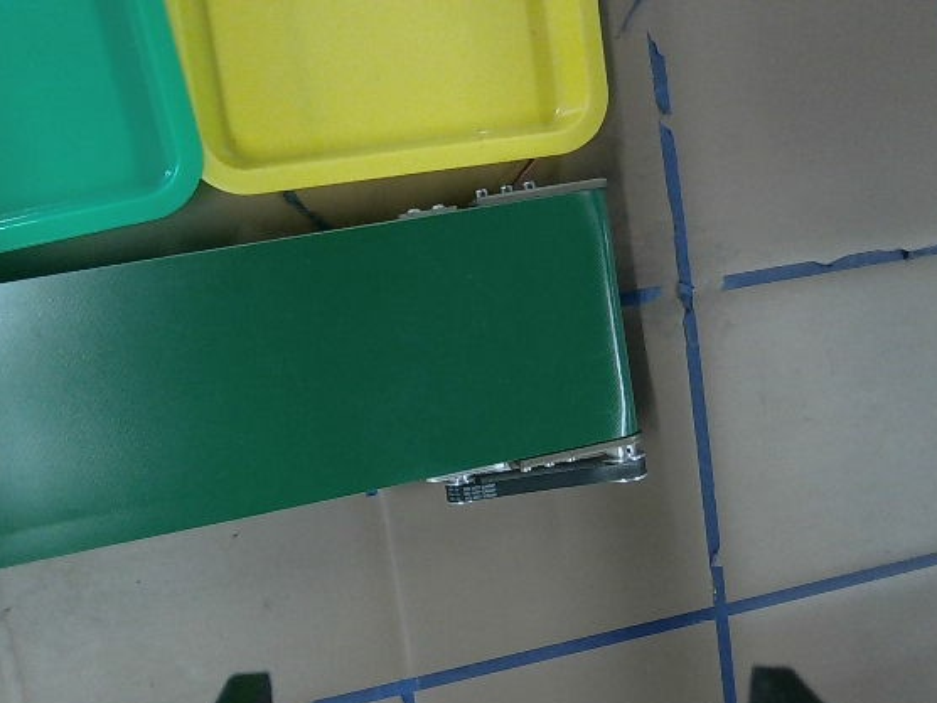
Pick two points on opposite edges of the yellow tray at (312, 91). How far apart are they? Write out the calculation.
Real size ~ 25.1 cm
Edge pixels: (192, 96), (605, 96)
Size in pixels = 605 - 192 = 413 px
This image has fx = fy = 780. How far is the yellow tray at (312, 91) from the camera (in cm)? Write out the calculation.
Depth = focal length * real size / size in pixels = 780 * 25.1 / 413 = 47.4 cm
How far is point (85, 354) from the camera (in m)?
0.414
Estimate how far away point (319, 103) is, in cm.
48.7
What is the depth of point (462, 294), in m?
0.448
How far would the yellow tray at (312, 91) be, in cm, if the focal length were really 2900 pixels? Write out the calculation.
Depth = focal length * real size / size in pixels = 2900 * 25.1 / 413 = 176.2 cm
